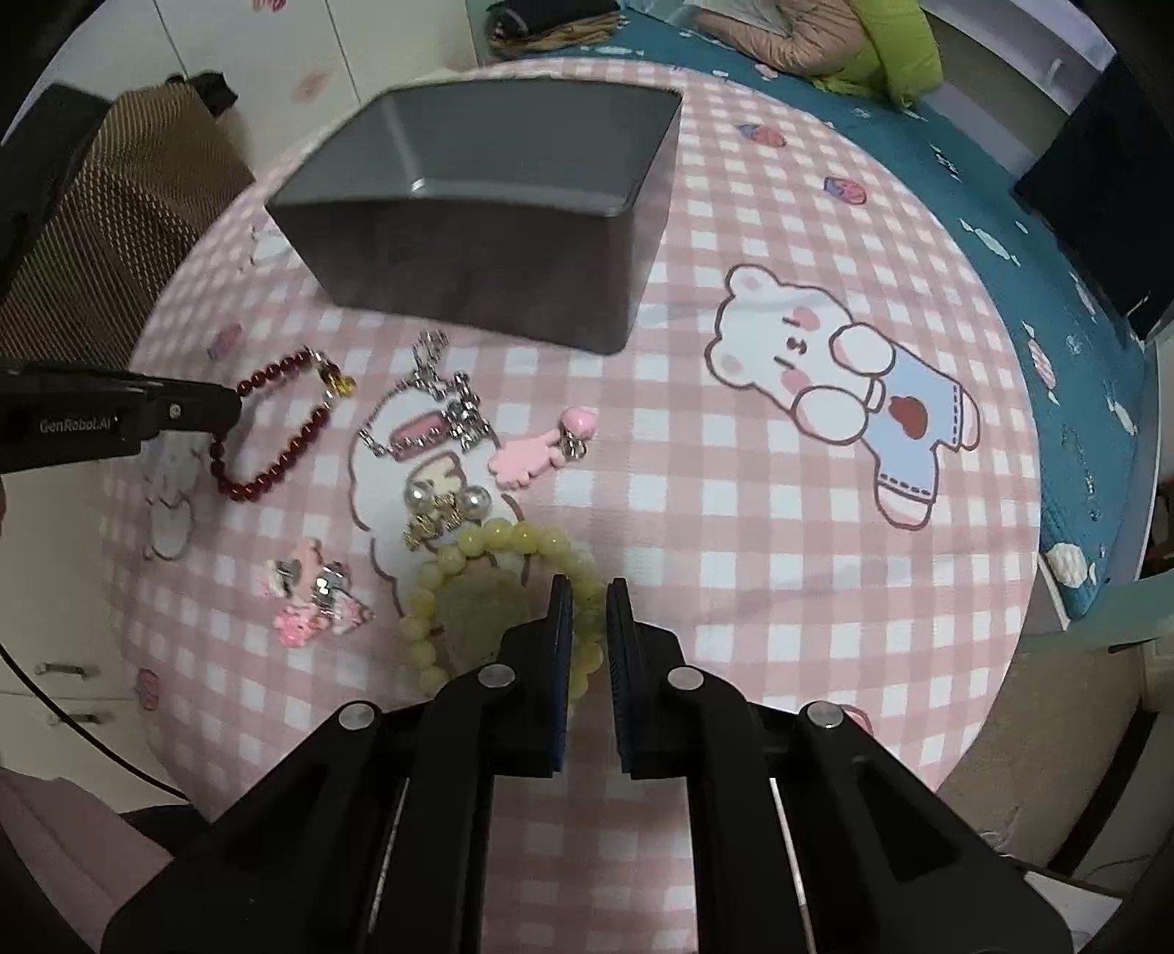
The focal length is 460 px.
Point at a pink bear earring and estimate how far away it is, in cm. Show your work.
Position in the image: (519, 461)
Edges: (495, 477), (597, 420)
Size in the image = √((597 - 495)² + (477 - 420)²) = 117 px
True size ≈ 3.9 cm
Distance = focal length × true size / size in the image = 460 × 3.9 / 117 = 15.3 cm
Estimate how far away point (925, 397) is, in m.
0.15
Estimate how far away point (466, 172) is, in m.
0.20
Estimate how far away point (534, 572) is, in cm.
14.2
